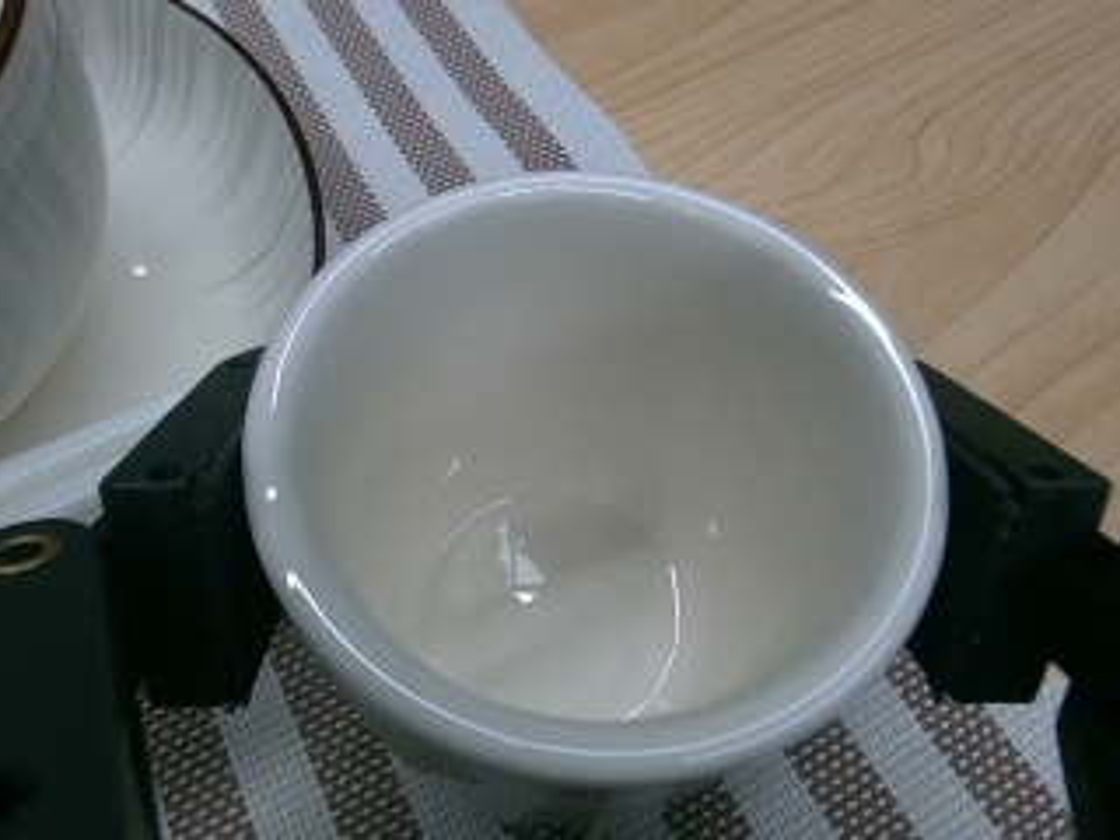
The plate at (211, 253) lies, in relation to the white cup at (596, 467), on the left side of it in the image.
Carrying the striped placemat at (439, 106) to the plate at (211, 253) means a horizontal move to the left in the frame.
In image terms, the vertical direction the striped placemat at (439, 106) must move to reach the plate at (211, 253) is down.
Distance to the camera of the striped placemat at (439, 106), compared with the white cup: farther.
Toward the white cup, the plate at (211, 253) must move in the image in this vertical direction: down.
